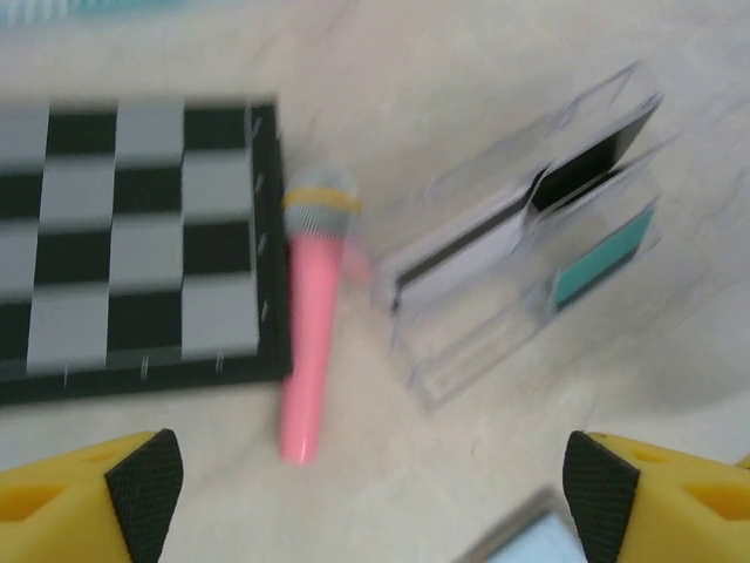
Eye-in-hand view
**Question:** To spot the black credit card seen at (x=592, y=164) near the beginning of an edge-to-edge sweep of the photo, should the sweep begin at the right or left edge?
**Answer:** right

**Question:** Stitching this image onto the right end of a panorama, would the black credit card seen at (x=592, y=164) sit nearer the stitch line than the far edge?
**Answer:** no

